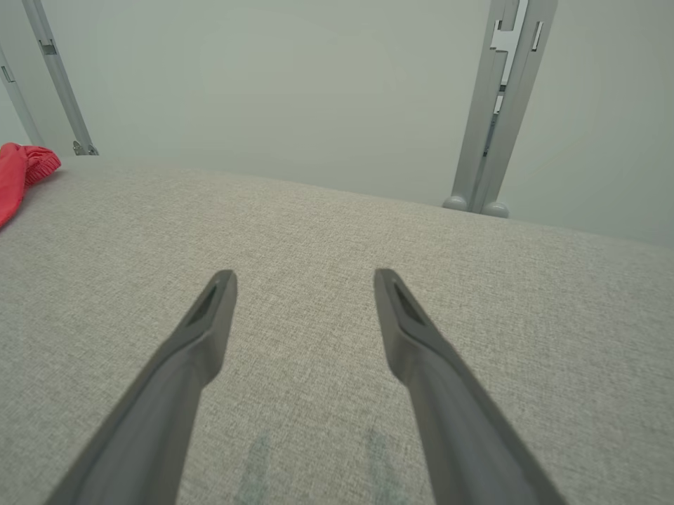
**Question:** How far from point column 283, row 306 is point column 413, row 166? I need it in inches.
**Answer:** Approx. 18.6 in.

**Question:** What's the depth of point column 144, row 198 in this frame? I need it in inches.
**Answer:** Approx. 13.4 in.

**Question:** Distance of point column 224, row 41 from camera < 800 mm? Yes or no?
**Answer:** Yes.

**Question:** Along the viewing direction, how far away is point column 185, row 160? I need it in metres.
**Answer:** Approx. 0.774 m.

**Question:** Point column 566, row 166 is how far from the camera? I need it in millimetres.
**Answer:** Approx. 537 mm.

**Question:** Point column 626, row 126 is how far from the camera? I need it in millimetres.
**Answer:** Approx. 487 mm.

